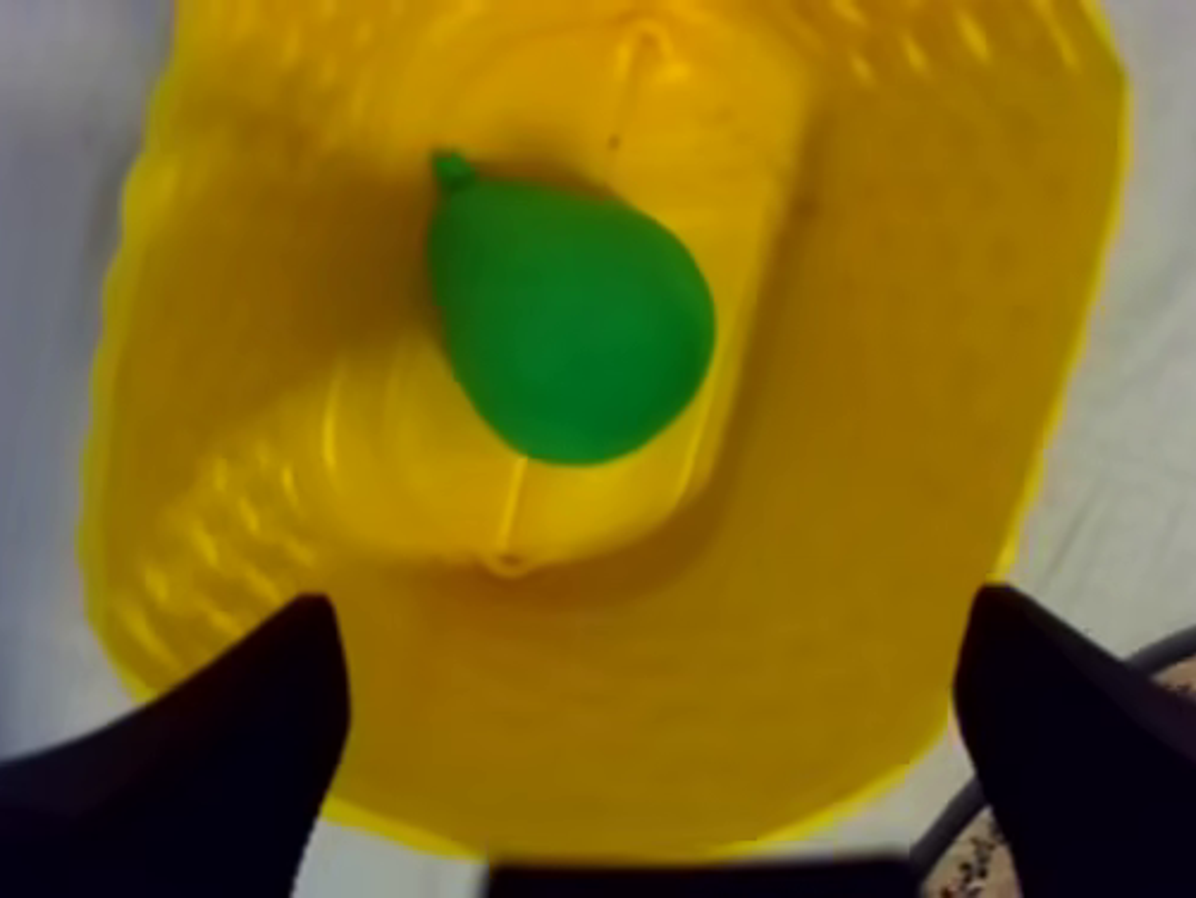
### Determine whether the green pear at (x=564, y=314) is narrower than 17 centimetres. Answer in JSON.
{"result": true}

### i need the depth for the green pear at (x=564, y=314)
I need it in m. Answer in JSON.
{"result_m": 0.205}

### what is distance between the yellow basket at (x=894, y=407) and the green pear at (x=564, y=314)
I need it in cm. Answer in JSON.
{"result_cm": 8.7}

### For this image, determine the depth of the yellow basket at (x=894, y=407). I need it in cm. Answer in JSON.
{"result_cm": 22.9}

